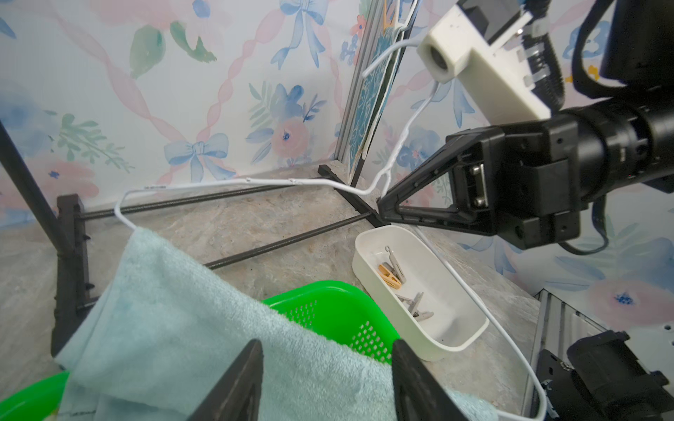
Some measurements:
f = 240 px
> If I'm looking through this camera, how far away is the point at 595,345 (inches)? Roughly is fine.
12
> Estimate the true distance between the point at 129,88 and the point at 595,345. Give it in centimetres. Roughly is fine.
81
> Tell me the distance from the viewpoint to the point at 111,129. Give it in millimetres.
431
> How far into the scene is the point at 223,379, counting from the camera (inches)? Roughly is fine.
3
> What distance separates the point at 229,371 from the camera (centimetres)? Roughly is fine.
7
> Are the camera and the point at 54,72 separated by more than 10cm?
Yes
